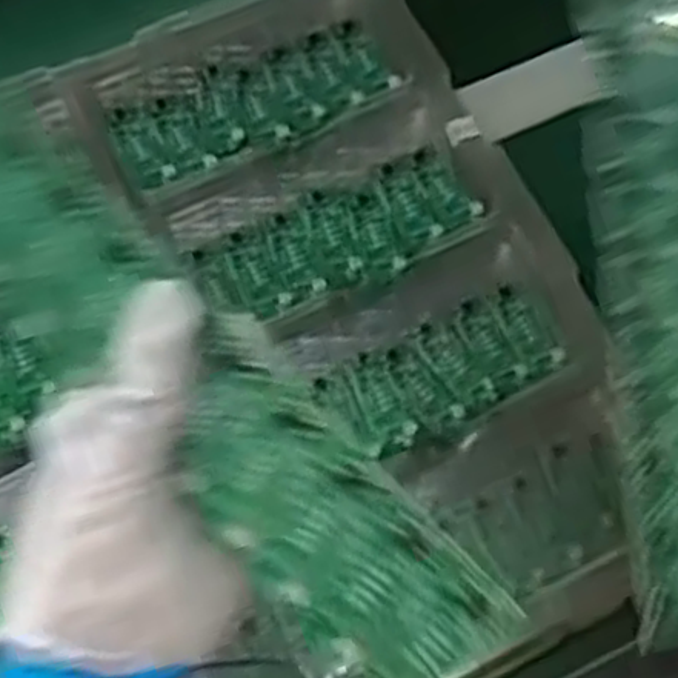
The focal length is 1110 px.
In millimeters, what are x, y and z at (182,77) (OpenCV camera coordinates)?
(-90, -150, 659)

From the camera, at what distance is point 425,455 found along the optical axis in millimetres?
552

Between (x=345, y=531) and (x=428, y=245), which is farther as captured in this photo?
(x=428, y=245)

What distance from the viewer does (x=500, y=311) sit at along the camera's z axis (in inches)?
23.67

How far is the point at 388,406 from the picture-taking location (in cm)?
57.5

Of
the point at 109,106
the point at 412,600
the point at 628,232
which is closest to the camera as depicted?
the point at 412,600

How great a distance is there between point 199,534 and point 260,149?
347 millimetres

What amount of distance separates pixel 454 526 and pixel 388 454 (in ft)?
0.164

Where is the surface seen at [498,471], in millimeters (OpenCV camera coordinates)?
(83, 69, 571)

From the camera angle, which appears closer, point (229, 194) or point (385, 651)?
point (385, 651)

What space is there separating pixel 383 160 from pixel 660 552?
353mm

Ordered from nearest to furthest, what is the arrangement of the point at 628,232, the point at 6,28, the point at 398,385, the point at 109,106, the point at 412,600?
the point at 412,600
the point at 628,232
the point at 398,385
the point at 109,106
the point at 6,28

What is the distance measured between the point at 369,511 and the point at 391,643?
0.127ft

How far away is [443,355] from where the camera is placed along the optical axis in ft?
1.935

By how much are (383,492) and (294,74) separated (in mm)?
412

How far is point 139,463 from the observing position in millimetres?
318

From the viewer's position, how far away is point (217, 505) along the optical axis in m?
0.325

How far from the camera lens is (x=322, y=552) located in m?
0.309

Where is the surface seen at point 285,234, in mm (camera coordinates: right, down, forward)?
(-29, -57, 616)

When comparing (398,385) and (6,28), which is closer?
(398,385)

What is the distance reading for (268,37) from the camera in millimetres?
683

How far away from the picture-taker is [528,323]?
1.959 feet

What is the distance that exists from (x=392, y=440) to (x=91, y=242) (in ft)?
0.893
